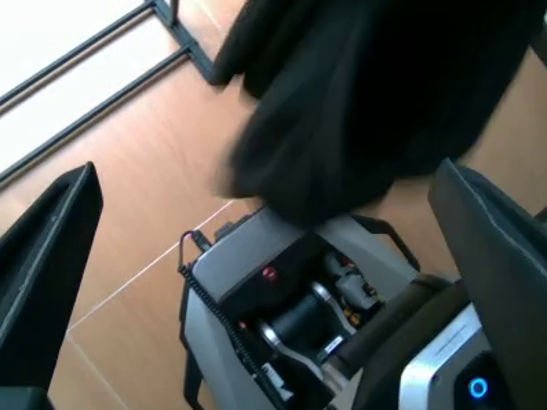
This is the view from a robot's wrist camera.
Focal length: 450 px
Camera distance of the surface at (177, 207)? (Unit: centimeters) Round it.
It's 114 cm away.
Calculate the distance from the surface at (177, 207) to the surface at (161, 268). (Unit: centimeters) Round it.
Best guess: 16 cm.
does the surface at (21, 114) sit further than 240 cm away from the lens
no
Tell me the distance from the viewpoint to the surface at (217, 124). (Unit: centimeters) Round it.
118 cm from the camera.
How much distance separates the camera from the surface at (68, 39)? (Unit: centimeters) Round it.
It's about 109 cm away.
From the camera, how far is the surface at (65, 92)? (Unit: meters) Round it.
Somewhere near 1.08 m.
